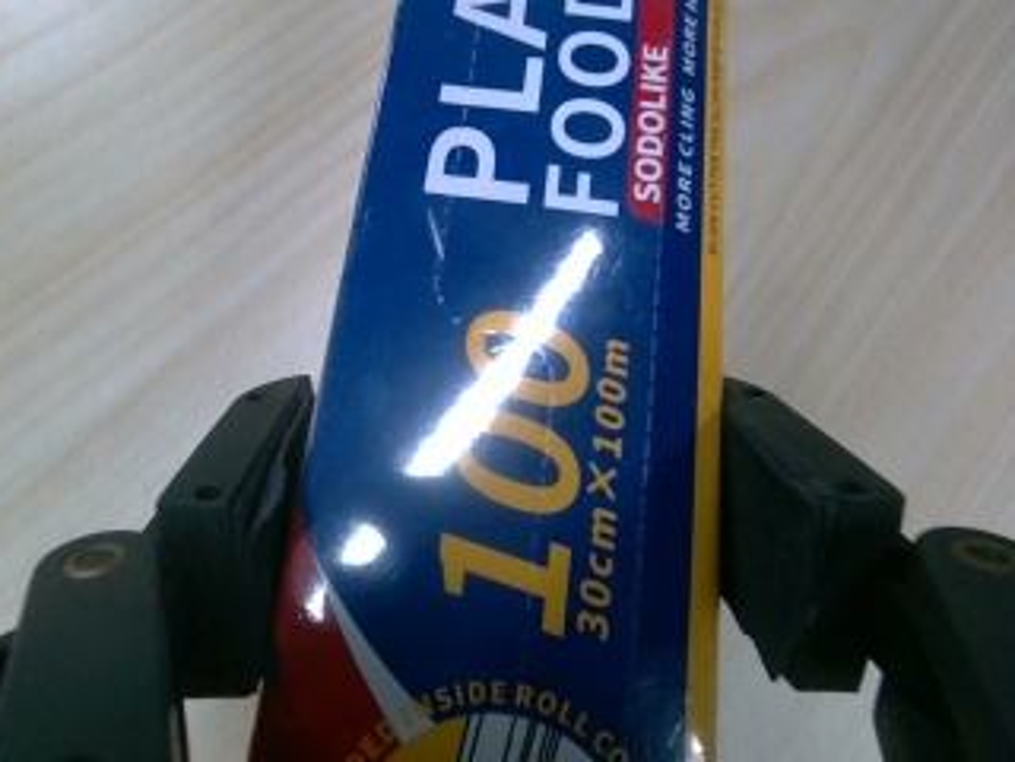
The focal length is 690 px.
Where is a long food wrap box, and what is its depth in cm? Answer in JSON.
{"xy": [493, 630], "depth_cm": 7.6}
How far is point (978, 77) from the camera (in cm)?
17.4
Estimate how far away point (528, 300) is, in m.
0.089
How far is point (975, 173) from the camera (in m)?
0.165
